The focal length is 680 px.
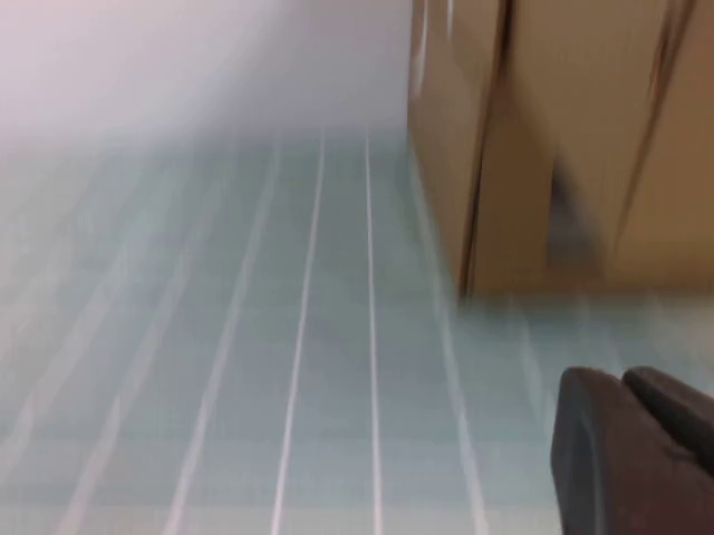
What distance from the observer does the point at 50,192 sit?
59.1 cm

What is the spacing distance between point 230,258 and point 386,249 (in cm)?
11.2

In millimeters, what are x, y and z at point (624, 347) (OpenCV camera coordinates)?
(149, 41, 386)

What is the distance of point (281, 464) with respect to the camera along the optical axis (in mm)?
320

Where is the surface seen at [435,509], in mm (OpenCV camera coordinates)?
(33, 103, 297)

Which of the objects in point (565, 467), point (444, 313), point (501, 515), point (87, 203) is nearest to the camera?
point (565, 467)

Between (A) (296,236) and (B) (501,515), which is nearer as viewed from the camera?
(B) (501,515)

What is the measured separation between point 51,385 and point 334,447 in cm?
16.5

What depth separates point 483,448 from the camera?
326 millimetres

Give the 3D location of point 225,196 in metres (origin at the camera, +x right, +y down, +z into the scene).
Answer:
(-0.112, -0.066, 0.572)

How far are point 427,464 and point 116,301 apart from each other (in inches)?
9.36

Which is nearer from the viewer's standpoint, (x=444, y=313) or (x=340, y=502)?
(x=340, y=502)

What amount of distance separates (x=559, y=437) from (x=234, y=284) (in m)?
0.360

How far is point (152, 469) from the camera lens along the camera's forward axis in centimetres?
32.0

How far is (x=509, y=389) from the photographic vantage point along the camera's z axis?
1.180 ft

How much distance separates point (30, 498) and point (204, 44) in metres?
0.436

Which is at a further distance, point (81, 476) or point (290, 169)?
point (290, 169)

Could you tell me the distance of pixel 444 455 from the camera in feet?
1.058

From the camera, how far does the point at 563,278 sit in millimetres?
427

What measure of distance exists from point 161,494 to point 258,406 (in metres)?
0.067

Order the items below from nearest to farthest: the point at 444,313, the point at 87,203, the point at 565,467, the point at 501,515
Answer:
1. the point at 565,467
2. the point at 501,515
3. the point at 444,313
4. the point at 87,203

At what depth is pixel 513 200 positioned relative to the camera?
39.9 cm

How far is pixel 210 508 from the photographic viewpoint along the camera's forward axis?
30.0 centimetres
